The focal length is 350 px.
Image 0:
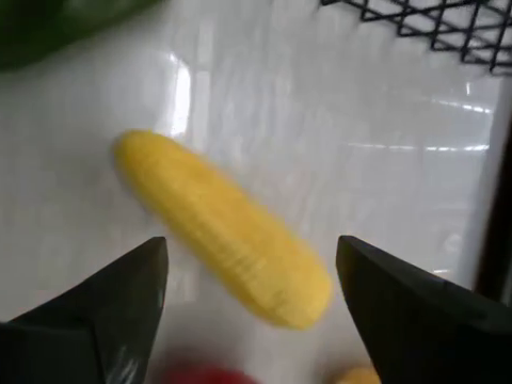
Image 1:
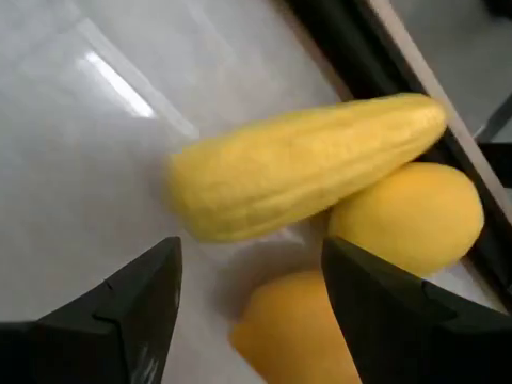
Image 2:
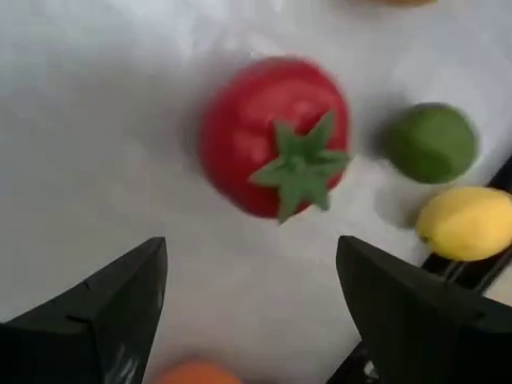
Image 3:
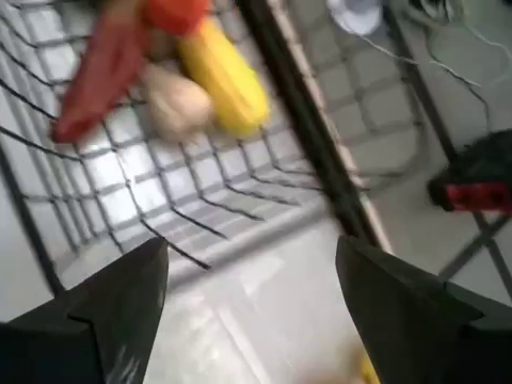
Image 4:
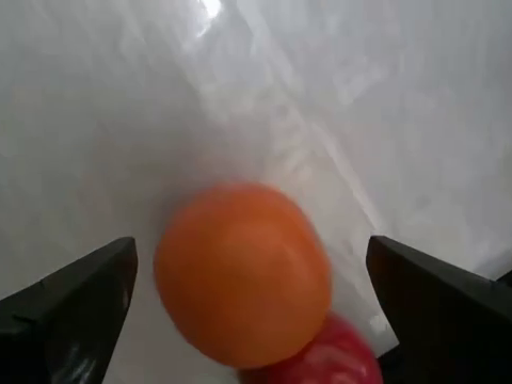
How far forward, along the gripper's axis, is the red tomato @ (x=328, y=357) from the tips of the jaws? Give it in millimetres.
42

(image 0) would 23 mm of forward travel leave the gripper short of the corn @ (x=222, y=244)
Yes

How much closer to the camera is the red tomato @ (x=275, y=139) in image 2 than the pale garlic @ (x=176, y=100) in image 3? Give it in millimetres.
112

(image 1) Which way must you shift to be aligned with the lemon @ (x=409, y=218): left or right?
right

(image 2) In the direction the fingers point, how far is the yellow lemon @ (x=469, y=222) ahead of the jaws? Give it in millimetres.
113

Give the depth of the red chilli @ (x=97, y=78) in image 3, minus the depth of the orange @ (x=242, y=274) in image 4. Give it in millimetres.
106

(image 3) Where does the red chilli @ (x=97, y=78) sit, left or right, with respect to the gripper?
left

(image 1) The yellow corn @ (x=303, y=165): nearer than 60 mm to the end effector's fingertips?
Yes

